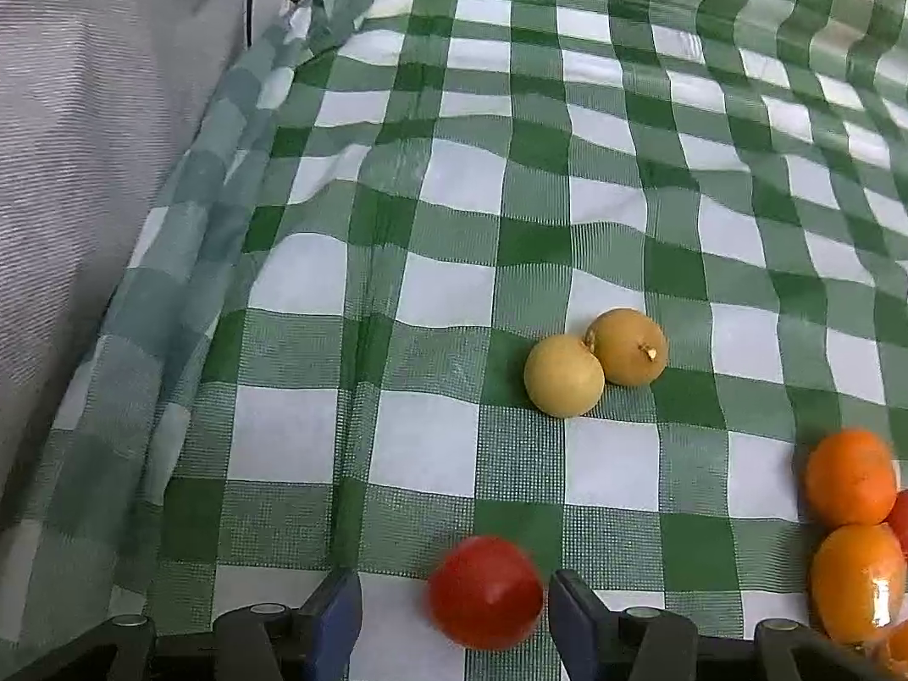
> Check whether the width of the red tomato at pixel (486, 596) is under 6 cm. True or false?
True.
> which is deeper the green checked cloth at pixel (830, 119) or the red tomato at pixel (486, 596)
The green checked cloth.
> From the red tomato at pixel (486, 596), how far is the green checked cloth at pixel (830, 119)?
36.1 cm.
